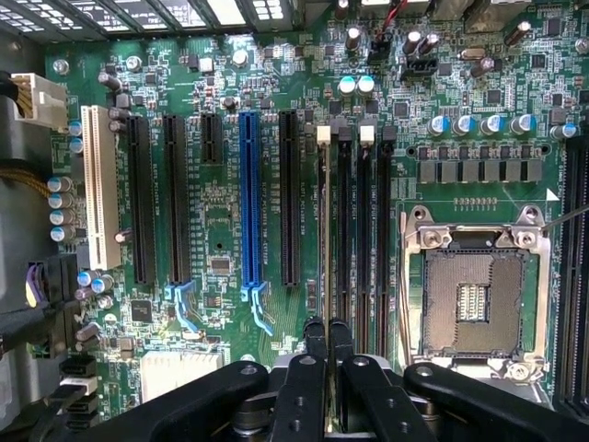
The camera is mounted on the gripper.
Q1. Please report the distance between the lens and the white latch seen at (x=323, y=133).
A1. 17.3 centimeters

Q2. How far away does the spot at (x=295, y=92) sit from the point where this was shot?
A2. 18.9 centimeters

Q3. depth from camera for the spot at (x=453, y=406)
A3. 9.1 centimeters

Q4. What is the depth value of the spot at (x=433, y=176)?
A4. 18.3 centimeters

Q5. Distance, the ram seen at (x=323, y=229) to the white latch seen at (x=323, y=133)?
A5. 5.0 centimeters

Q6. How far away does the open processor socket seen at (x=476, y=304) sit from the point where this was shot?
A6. 18.9 centimeters

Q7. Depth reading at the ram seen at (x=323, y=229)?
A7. 19.2 centimeters

